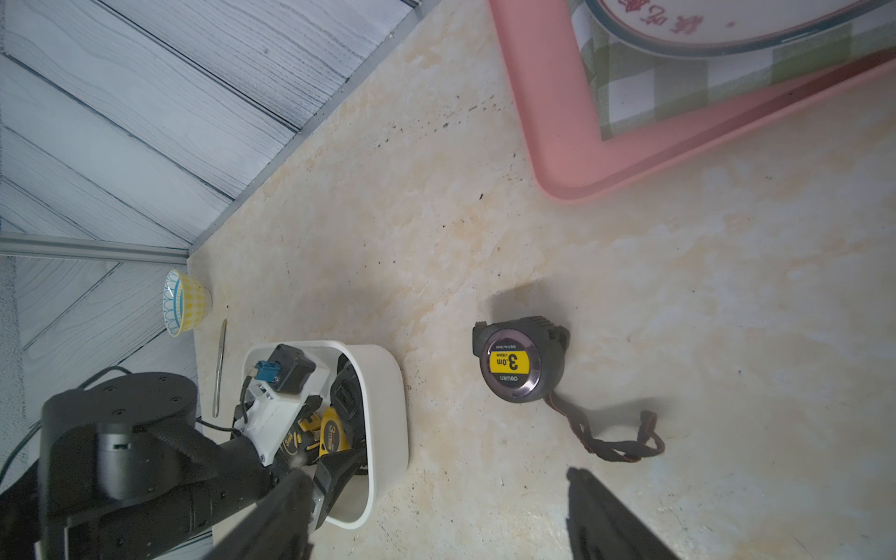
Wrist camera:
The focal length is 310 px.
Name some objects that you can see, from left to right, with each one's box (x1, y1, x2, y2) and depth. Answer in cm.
- yellow patterned cup: [163, 269, 211, 336], 58.2 cm
- black tape measure: [472, 316, 570, 403], 22.4 cm
- pink tray: [489, 0, 896, 203], 23.9 cm
- green checkered cloth: [567, 0, 896, 140], 20.0 cm

